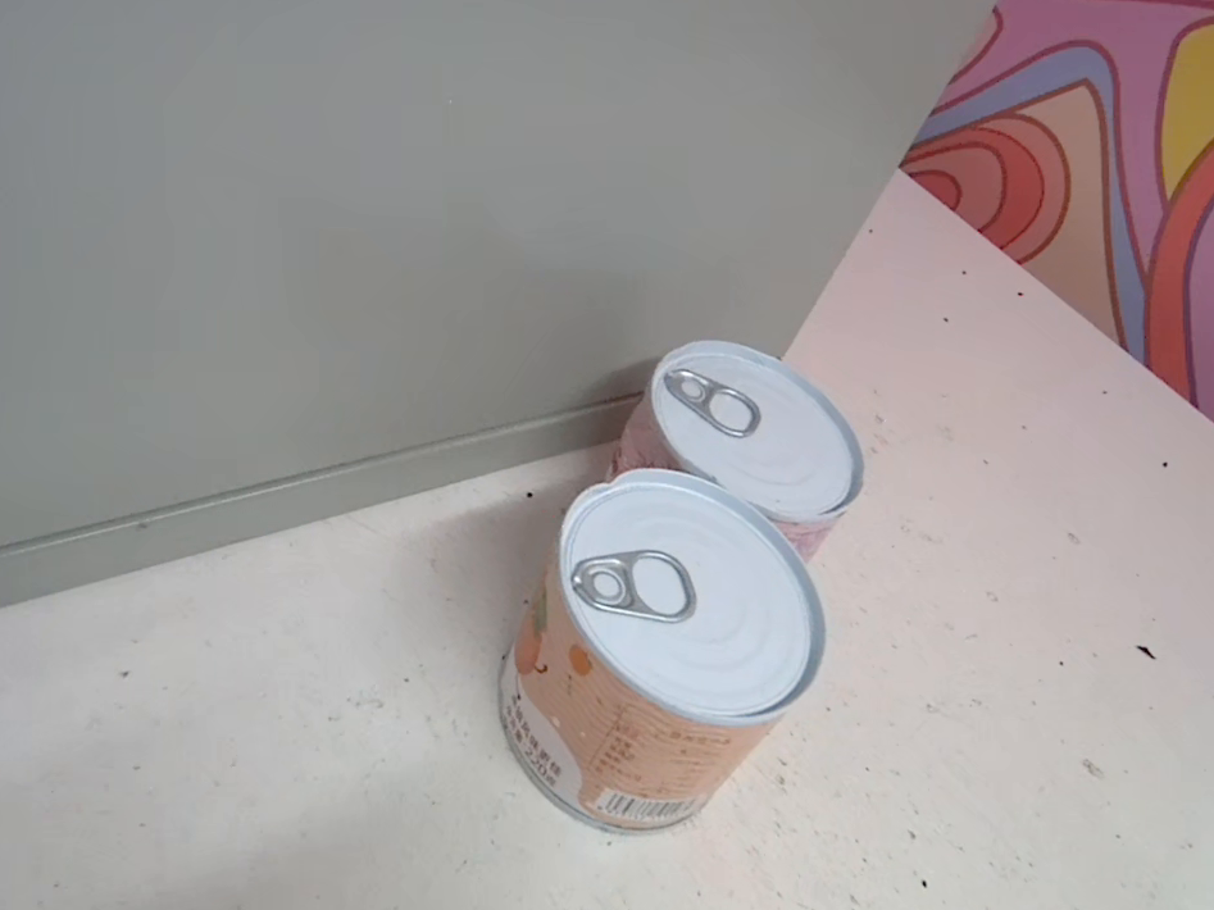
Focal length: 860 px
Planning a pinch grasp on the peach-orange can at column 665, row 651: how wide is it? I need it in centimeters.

roughly 6.5 cm

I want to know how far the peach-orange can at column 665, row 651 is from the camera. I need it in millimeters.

roughly 211 mm

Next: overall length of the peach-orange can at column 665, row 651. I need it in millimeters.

roughly 95 mm

